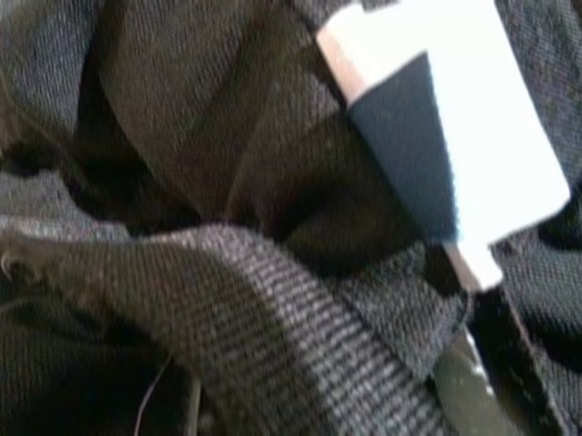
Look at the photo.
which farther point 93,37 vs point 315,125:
Point 93,37.
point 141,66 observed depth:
3.8 inches.
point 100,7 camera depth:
4.0 inches.
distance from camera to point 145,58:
3.8 inches.
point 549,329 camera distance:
3.7 inches.
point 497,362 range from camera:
3.3 inches.
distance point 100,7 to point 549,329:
3.8 inches.
